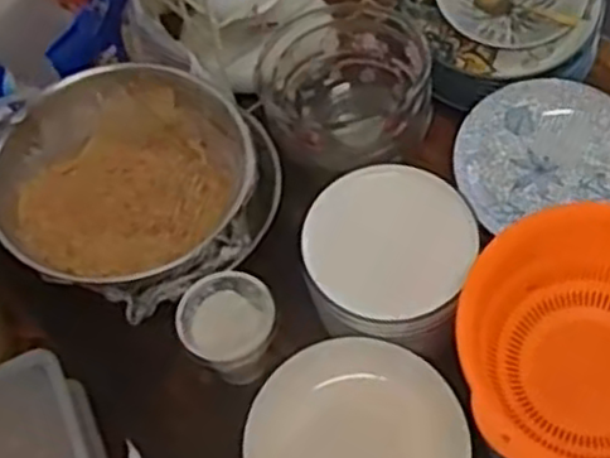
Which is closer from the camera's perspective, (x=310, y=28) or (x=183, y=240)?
(x=183, y=240)

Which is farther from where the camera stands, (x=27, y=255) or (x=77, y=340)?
(x=77, y=340)

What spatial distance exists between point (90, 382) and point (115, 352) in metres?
0.045

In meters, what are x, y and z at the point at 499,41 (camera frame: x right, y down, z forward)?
(0.220, -0.213, 0.992)

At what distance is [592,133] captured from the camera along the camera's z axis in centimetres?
91.8

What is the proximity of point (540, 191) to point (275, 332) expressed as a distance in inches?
12.18

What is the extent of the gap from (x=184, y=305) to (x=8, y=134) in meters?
0.244

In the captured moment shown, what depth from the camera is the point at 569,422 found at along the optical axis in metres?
0.763

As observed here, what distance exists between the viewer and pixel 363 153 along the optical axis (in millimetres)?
897

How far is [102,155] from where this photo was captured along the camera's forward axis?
0.926 metres

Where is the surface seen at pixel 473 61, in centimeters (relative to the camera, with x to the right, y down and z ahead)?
(19.1, -19.0, 99.5)

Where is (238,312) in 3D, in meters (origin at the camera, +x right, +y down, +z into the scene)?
(-0.066, 0.084, 0.896)

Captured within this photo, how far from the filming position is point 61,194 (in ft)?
2.895

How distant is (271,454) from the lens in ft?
2.598

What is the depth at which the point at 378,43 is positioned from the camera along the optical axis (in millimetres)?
967

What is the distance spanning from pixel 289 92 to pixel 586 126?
319 mm

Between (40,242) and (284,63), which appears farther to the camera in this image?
(284,63)

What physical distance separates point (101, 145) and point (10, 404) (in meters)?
0.271

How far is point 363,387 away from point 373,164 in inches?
9.01

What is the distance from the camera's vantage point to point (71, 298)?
1.094 m

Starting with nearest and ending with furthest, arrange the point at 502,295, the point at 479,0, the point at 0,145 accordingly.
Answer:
the point at 502,295
the point at 0,145
the point at 479,0

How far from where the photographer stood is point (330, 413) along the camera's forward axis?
803 mm

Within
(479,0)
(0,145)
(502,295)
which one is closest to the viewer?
(502,295)
